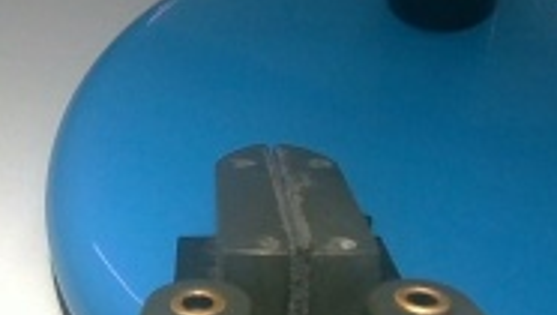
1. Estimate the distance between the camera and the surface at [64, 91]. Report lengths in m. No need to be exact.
0.18
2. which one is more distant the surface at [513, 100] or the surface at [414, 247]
surface at [513, 100]
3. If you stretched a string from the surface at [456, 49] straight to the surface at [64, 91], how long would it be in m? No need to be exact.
0.10
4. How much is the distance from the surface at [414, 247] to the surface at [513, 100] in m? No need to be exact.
0.04
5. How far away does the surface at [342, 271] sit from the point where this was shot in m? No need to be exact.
0.08
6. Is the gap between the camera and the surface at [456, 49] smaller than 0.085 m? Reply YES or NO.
NO
